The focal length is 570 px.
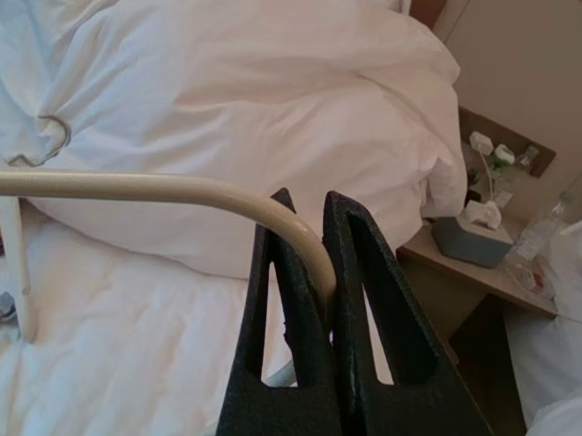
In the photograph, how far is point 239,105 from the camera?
2.752 feet

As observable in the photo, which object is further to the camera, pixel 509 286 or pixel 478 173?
pixel 478 173

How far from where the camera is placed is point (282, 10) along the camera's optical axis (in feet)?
2.992

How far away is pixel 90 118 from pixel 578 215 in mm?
1322

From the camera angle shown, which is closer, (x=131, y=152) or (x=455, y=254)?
(x=131, y=152)

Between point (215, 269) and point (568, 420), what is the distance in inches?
27.05

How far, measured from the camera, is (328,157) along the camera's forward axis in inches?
35.73

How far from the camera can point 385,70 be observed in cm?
104.1

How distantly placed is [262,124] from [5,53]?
389mm

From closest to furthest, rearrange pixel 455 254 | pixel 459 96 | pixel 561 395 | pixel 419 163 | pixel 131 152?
pixel 131 152, pixel 419 163, pixel 561 395, pixel 455 254, pixel 459 96

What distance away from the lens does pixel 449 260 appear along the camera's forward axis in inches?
56.32

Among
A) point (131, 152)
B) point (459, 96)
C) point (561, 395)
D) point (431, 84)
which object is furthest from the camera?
point (459, 96)

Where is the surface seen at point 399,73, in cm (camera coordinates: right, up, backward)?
(19.8, 26.7, -106.3)

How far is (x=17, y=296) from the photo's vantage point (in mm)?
693

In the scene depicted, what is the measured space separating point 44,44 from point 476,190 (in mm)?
1199

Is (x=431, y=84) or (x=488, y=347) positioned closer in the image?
(x=431, y=84)

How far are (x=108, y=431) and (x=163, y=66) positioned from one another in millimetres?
494

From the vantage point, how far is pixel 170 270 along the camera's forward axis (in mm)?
873

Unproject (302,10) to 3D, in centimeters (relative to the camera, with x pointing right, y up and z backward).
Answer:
(1.8, 33.9, -93.5)

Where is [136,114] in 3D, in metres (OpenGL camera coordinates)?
(-0.221, 0.147, -0.807)

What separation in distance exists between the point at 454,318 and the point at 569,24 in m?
0.825

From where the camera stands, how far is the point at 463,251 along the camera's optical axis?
1.427 metres

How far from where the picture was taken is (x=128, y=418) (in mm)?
647
